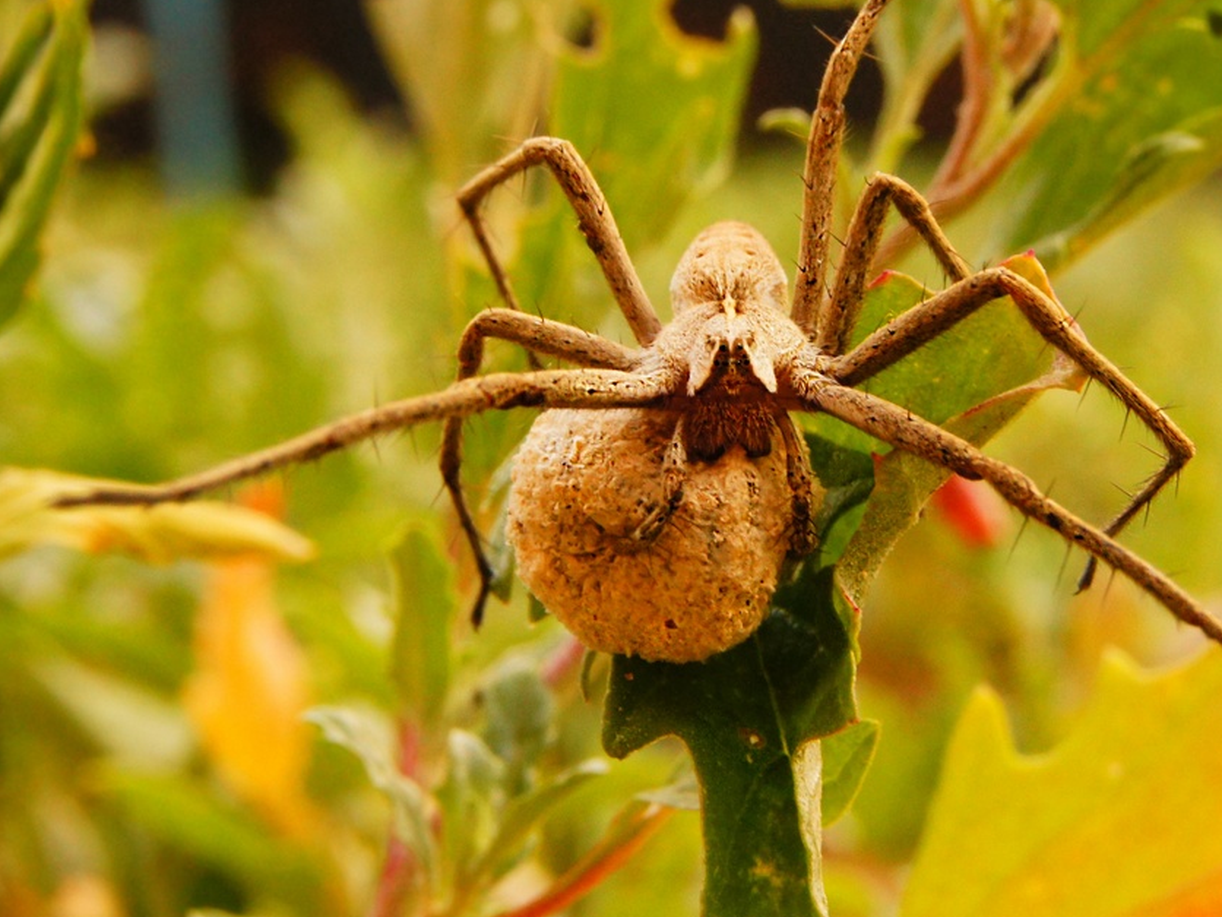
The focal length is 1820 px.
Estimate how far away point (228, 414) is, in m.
0.12
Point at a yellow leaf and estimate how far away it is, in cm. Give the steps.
Location: (250, 693)
Edges: (225, 560), (278, 827)
Size in pixels = √((278 - 225)² + (827 - 560)²) = 272 px
Real size ≈ 1.3 cm
Depth = focal length × real size / size in pixels = 1820 × 1.3 / 272 = 8.7 cm
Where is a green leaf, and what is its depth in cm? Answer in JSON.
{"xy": [813, 638], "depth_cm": 5.2}
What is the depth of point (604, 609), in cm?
5.1
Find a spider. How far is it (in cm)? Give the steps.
Location: (746, 391)
Edges: (82, 496), (1124, 380)
Size in pixels = √((1124 - 82)² + (496 - 380)²) = 1048 px
Real size ≈ 3.3 cm
Depth = focal length × real size / size in pixels = 1820 × 3.3 / 1048 = 5.7 cm
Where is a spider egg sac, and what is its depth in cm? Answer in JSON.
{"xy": [659, 569], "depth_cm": 5.1}
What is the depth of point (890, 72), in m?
0.07
